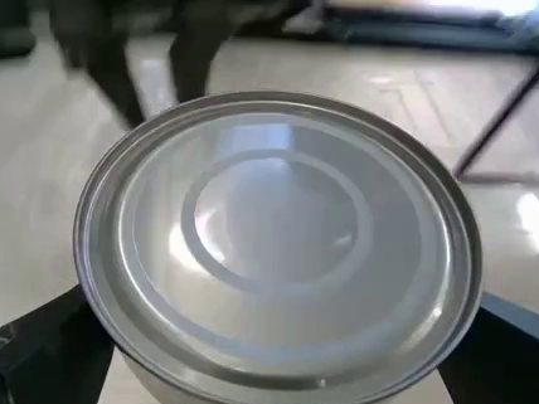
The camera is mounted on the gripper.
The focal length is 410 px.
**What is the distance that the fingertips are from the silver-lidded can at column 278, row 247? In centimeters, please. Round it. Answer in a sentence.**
That's about 3 centimeters.

